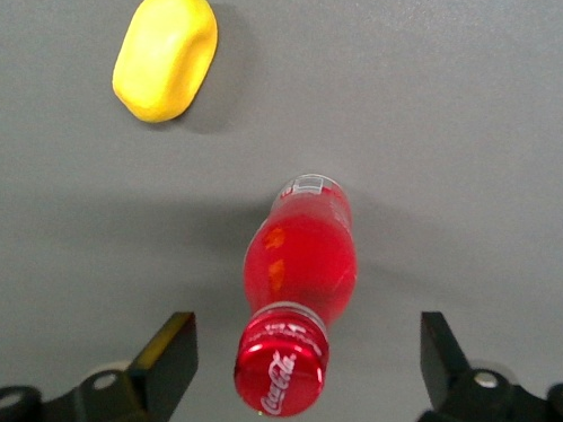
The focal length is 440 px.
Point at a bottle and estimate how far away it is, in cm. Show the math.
Pixel: (300, 262)
Endpoints: (245, 290), (348, 300)
Apparent size = sqrt((348 - 245)**2 + (300 - 290)**2) = 103 px
True size ~ 4.0 cm
Depth = focal length * true size / apparent size = 440 * 4.0 / 103 = 17.1 cm
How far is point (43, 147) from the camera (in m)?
0.286
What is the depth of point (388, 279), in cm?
30.8
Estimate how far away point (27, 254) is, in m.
0.299
